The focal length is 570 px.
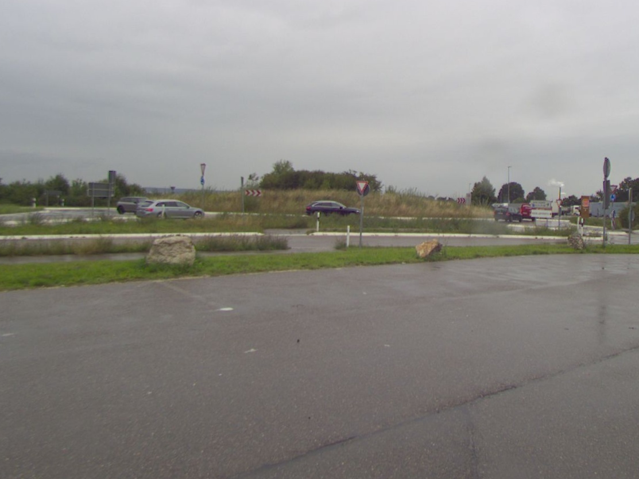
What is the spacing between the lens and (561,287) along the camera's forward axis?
9210mm

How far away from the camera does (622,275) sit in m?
11.0

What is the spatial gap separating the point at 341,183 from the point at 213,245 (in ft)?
142

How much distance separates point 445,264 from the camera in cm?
1205

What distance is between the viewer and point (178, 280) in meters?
9.56

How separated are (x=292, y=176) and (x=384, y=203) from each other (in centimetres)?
1537

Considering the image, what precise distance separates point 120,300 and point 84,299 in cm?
47

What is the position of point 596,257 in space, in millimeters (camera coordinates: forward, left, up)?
(14241, -7186, -473)

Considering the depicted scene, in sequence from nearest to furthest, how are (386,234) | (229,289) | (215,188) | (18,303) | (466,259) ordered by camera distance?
(18,303)
(229,289)
(466,259)
(386,234)
(215,188)

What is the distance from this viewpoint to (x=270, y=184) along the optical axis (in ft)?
228

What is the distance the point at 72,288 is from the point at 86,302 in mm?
1177

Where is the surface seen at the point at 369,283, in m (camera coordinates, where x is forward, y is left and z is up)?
(9.44, -0.83, -0.70)

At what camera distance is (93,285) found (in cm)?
902

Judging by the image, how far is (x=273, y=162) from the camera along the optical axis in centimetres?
7631

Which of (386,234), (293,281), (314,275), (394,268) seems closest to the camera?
(293,281)

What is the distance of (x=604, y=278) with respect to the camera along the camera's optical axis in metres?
10.4

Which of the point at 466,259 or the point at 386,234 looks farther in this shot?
the point at 386,234

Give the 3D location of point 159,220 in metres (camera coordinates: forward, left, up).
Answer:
(35.57, 9.54, 1.16)

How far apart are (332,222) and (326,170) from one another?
32789 mm

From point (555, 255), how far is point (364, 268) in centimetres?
607

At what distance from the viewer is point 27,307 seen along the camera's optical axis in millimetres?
7354

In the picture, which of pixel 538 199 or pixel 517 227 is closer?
pixel 517 227

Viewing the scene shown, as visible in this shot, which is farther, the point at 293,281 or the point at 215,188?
the point at 215,188
